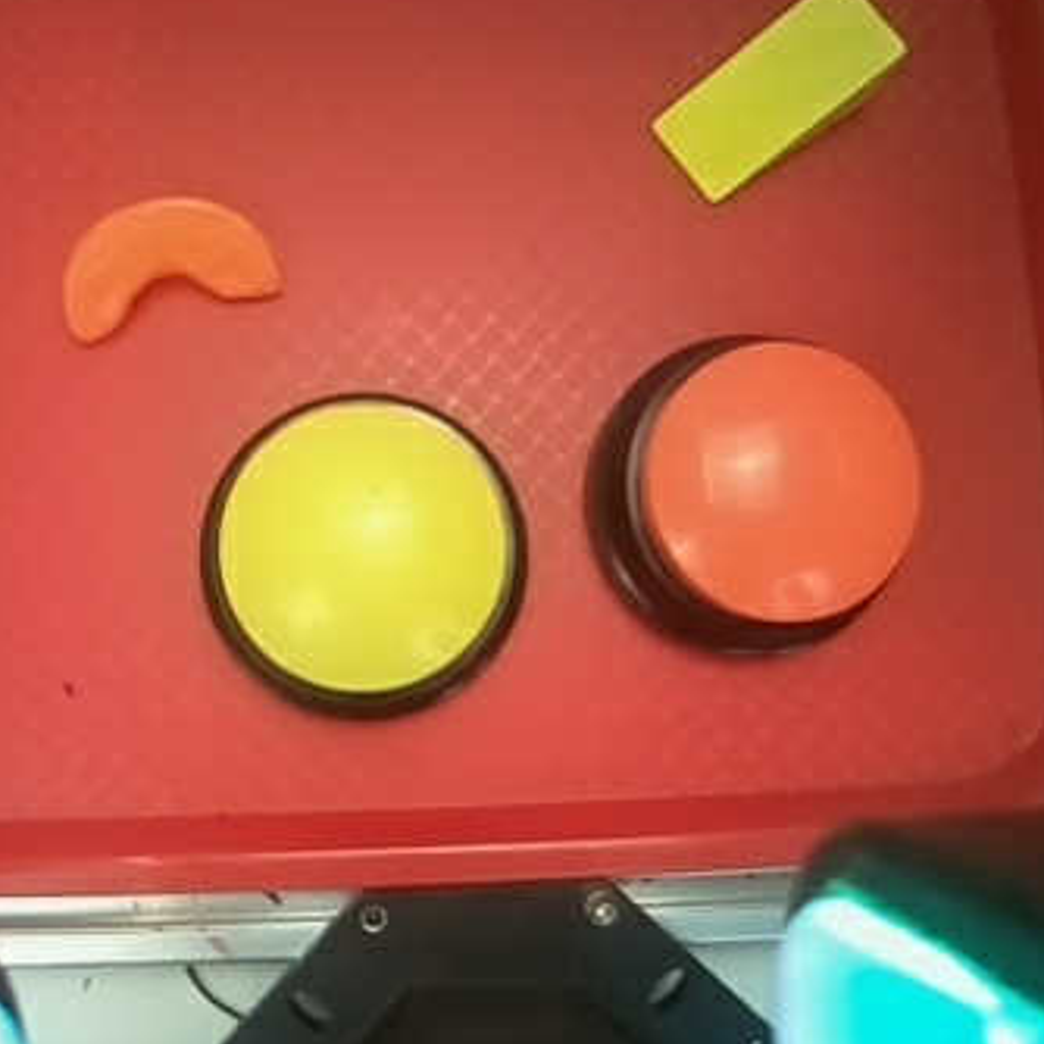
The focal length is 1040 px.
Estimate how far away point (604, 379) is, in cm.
29.1
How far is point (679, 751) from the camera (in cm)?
28.6
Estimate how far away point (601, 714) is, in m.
0.29
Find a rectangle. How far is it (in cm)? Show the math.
Position in the image: (779, 85)
Endpoints: (681, 170), (876, 13)
Span in the image = sqrt((876 - 681)**2 + (170 - 13)**2) = 250 px
Physical span ~ 7.0 cm
Depth = focal length * physical span / span in the image = 1040 * 7.0 / 250 = 29.1 cm
